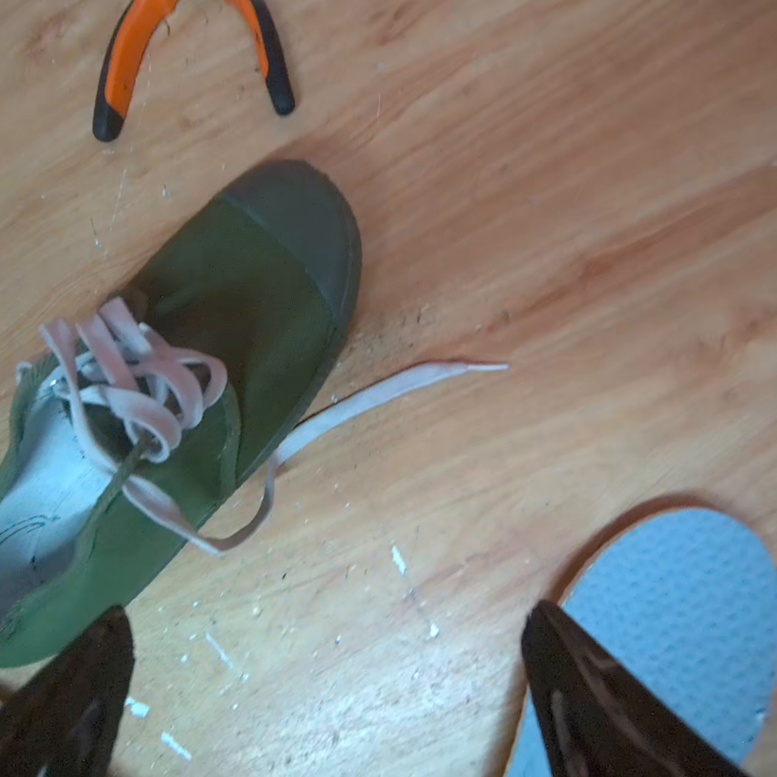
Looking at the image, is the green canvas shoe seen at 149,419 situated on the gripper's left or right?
left

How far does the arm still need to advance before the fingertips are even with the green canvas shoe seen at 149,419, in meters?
0.056 m

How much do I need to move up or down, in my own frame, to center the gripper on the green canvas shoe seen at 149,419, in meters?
up: 0.015 m

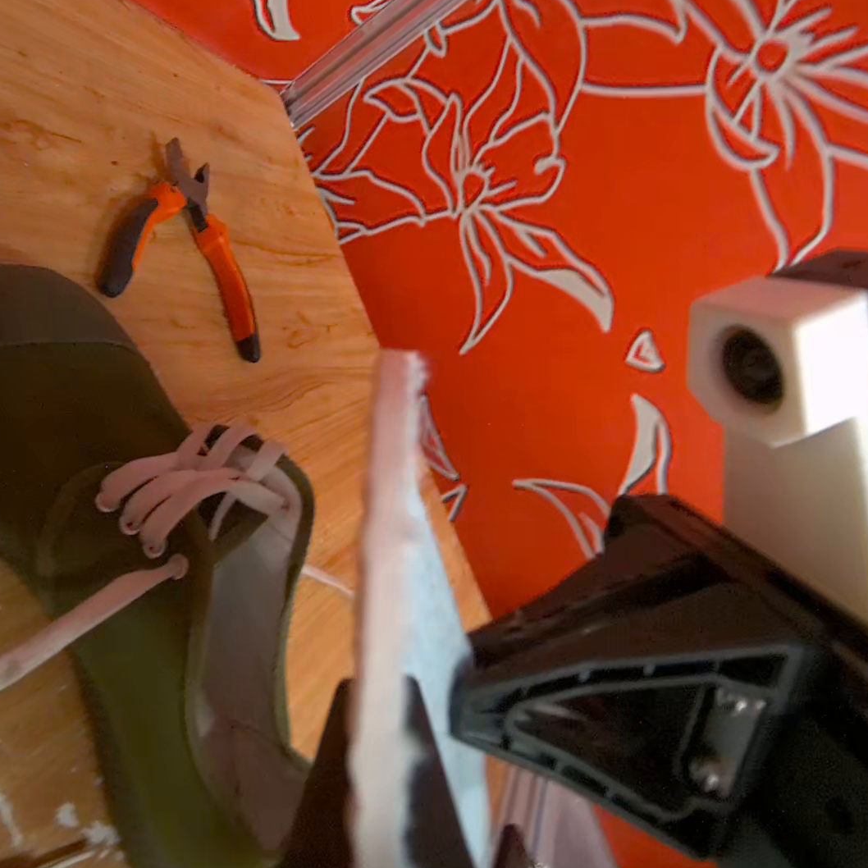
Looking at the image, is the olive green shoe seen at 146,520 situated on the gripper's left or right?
left

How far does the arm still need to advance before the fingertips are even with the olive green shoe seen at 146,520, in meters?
0.097 m

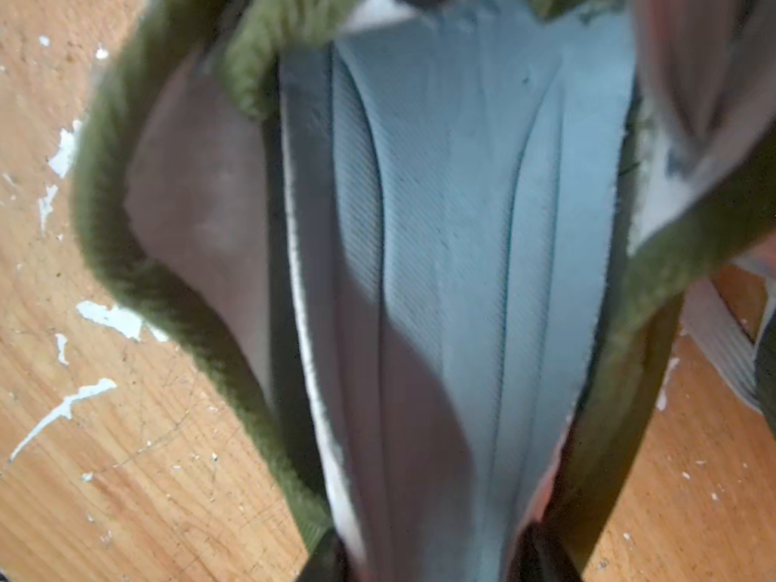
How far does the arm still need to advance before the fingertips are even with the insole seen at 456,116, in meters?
0.011 m

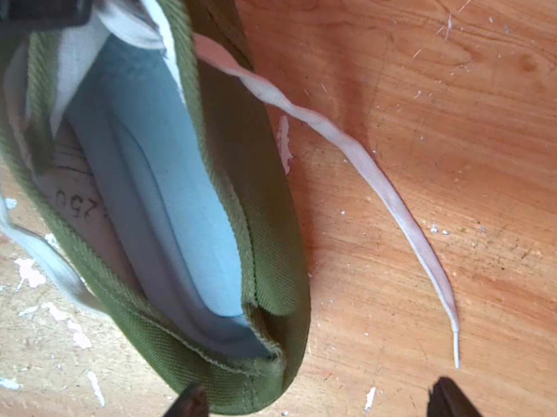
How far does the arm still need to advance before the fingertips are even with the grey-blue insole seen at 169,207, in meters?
0.089 m

